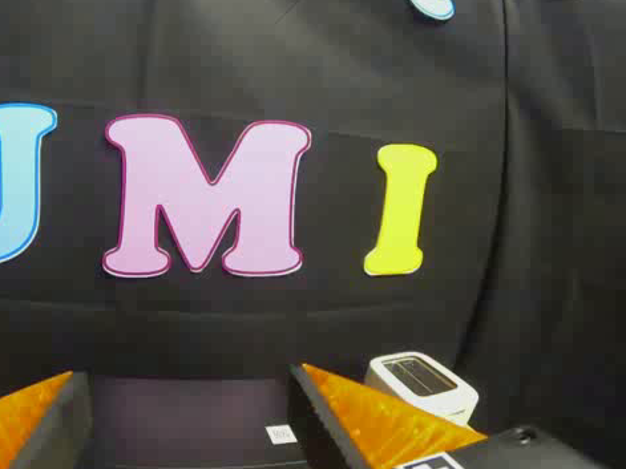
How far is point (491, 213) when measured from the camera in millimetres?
1027

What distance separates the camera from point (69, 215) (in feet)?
2.015

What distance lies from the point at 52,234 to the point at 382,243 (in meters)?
0.627

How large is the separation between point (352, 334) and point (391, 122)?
1.654ft

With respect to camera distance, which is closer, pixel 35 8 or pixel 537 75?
pixel 35 8

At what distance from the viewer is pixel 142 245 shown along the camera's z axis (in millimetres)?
676

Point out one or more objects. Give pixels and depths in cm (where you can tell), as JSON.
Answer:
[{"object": "white toaster-like appliance", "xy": [421, 384], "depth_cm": 69.3}, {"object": "black toaster oven", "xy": [186, 465]}]

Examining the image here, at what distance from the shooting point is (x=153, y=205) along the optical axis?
672 mm

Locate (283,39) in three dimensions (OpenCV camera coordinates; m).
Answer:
(-0.037, -0.414, 0.723)

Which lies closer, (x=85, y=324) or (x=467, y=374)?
(x=85, y=324)

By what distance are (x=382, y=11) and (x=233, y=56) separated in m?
0.383

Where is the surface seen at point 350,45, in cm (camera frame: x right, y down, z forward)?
(9.6, -42.5, 78.7)

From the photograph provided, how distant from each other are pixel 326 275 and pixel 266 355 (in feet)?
0.699

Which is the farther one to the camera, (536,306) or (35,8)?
(536,306)

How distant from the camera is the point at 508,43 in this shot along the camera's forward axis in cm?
100.0

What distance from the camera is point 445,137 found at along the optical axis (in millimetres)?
924

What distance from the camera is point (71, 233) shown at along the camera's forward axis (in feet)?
2.034

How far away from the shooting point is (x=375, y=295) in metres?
0.899
